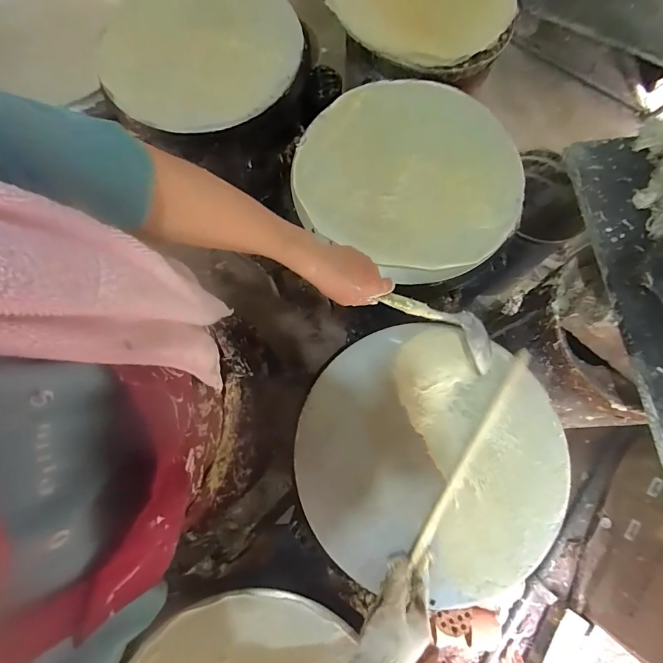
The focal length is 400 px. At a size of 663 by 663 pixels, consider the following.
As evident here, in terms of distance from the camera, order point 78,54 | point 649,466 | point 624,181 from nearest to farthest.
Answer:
1. point 624,181
2. point 78,54
3. point 649,466

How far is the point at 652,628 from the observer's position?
3.599ft

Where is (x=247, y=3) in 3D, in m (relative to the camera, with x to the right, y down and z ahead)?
(-0.163, -0.636, 0.771)

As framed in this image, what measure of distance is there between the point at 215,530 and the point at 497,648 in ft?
3.09

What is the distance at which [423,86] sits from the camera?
2.368 ft

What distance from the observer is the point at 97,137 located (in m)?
0.32

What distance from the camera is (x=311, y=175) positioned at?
68.6 cm

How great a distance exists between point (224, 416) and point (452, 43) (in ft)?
3.21

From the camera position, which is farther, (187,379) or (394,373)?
(394,373)

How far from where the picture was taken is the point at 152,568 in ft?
1.01

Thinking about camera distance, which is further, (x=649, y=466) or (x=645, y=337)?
(x=649, y=466)

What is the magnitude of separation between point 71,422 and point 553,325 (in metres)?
0.75

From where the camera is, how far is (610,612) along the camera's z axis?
119.8 centimetres

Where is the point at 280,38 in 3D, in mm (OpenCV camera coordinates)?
(-93, -543, 734)

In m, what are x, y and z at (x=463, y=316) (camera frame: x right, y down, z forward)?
(0.187, -0.021, 0.560)

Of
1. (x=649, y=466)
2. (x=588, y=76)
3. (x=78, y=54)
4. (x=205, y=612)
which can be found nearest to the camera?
(x=205, y=612)

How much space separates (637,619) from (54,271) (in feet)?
5.32

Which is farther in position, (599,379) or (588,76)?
(588,76)

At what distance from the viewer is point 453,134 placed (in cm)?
69.4

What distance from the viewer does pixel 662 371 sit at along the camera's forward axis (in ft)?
1.98

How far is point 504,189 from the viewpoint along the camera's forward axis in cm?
67.9

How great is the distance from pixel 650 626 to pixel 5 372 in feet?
5.24

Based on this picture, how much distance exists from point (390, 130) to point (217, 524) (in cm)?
126.8
